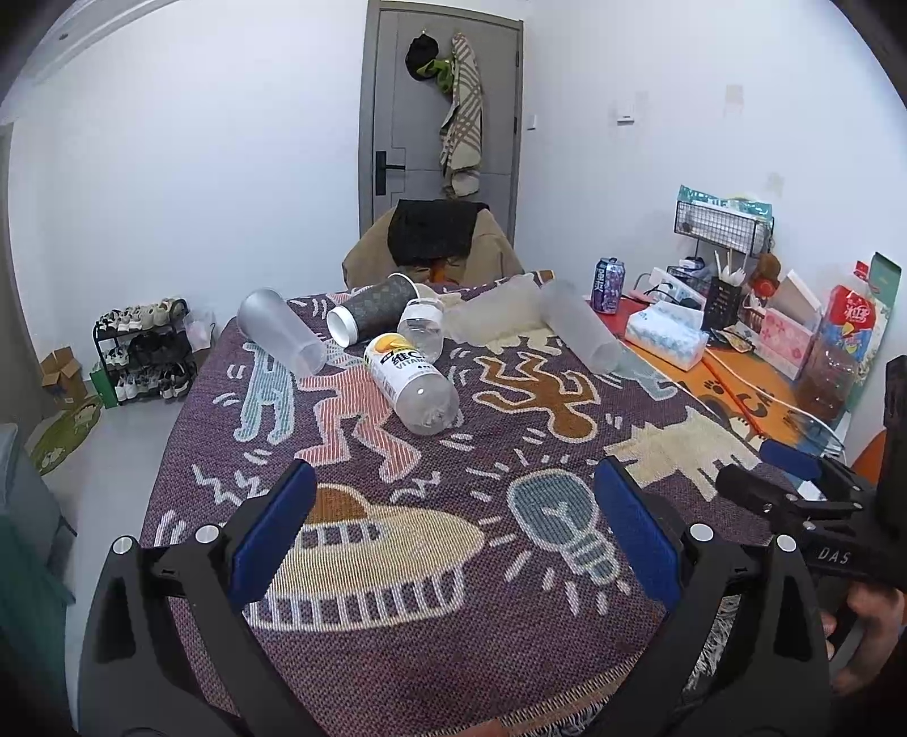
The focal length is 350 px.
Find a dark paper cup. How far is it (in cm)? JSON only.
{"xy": [369, 313], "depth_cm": 50.3}
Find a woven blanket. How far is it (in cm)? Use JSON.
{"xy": [454, 581], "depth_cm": 21.6}
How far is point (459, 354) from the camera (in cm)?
51.2
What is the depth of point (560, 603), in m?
0.198
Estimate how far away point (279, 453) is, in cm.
31.6
